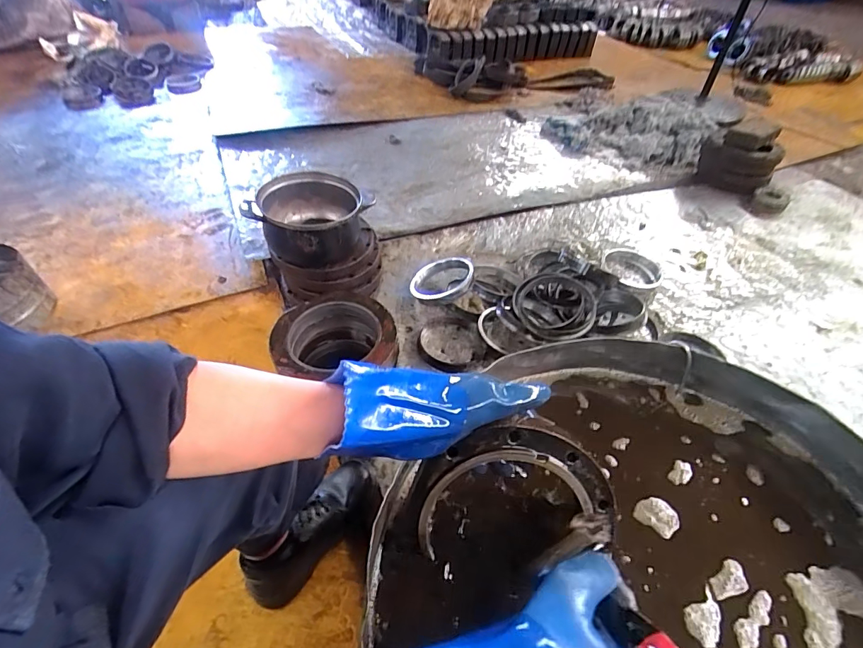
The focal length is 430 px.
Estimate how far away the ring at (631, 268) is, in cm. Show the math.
Edge pixels: (604, 255), (660, 283)
True span ≈ 18.3 cm
Span in the image = √((660 - 604)² + (283 - 255)²) = 63 px
Depth = focal length · true span / span in the image = 430 · 18.3 / 63 = 124.9 cm
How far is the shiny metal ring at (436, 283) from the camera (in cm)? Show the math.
Edge pixels: (409, 292), (474, 268)
True span ≈ 18.7 cm
Span in the image = √((474 - 409)² + (292 - 268)²) = 69 px
Depth = focal length · true span / span in the image = 430 · 18.7 / 69 = 116.5 cm
